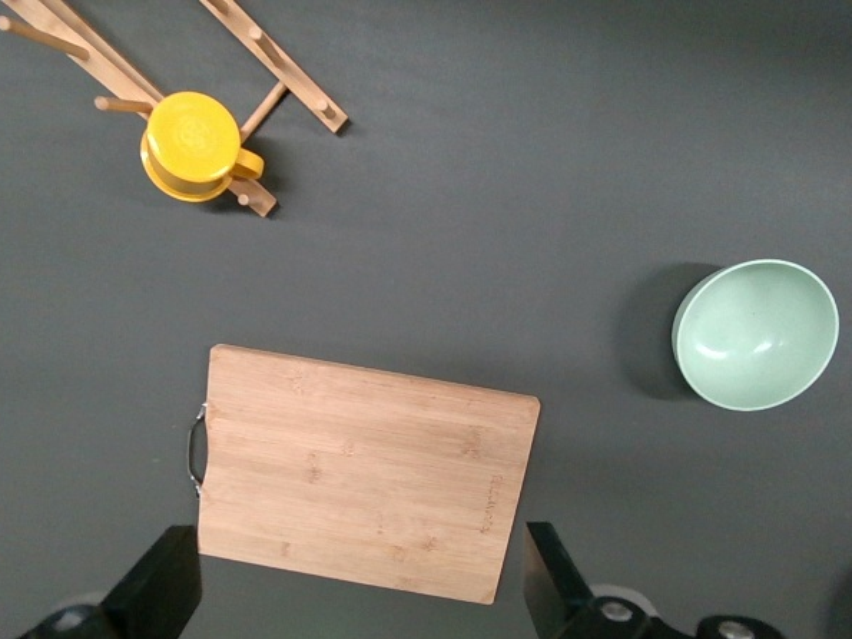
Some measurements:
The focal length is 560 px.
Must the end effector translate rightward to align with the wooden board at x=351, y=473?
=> nope
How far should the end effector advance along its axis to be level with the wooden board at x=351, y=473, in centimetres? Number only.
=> 40.3
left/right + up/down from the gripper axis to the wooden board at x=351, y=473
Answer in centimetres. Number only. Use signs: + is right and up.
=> [-3.9, -10.1]
